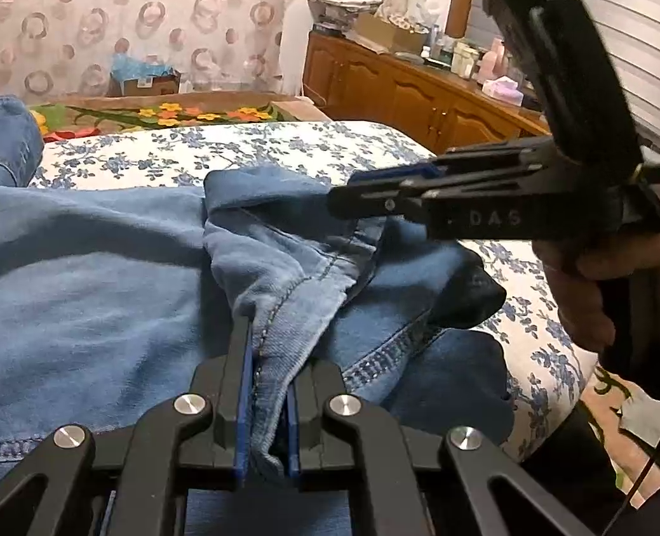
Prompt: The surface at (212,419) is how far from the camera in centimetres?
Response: Estimated at 7.9 centimetres.

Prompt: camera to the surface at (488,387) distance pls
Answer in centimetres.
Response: Close to 19.6 centimetres.

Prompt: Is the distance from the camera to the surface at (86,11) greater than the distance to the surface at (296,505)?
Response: yes

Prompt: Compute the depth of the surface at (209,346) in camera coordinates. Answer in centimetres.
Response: 17.8 centimetres, roughly.

